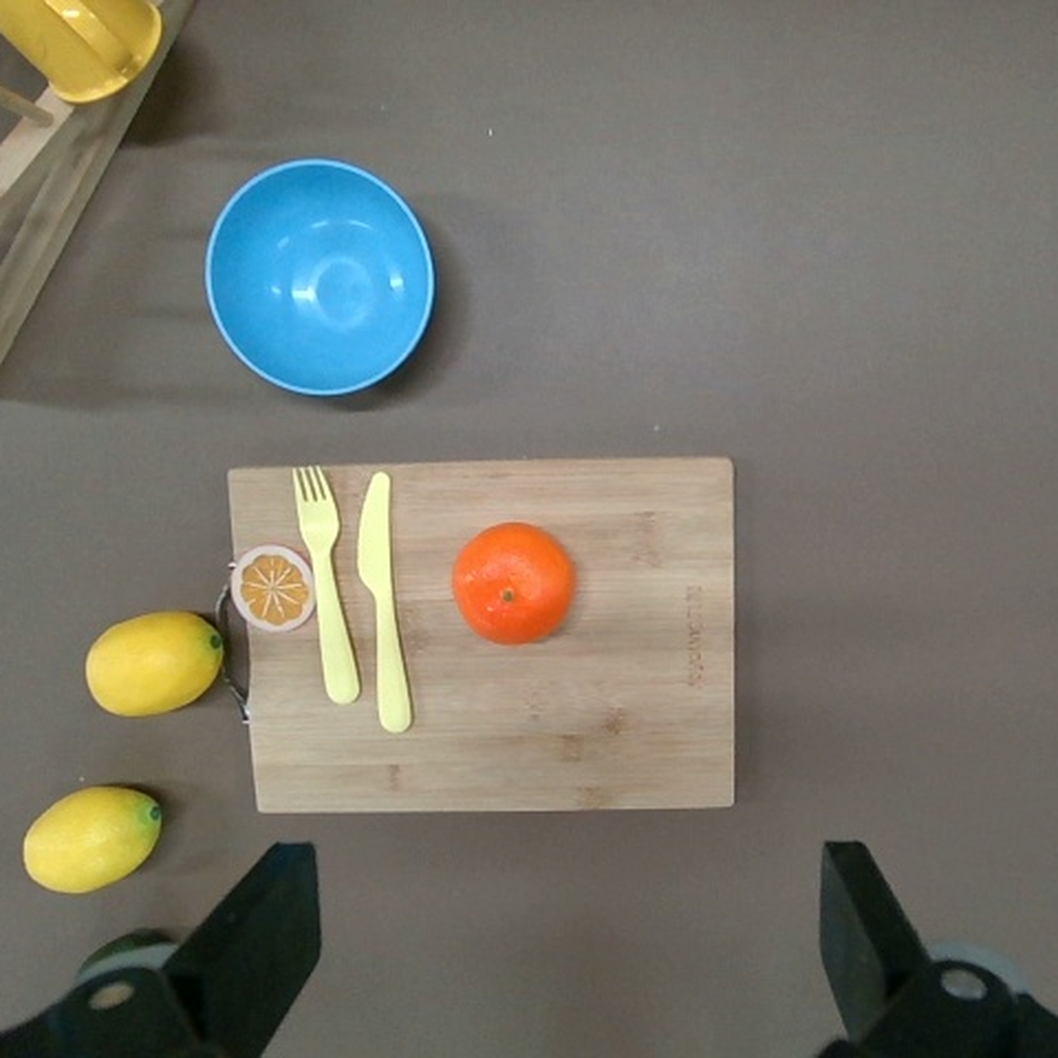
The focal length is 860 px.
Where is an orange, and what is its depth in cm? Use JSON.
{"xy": [516, 583], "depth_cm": 50.6}
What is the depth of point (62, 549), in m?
0.574
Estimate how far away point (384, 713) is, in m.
0.571
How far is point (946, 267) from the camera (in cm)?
54.7
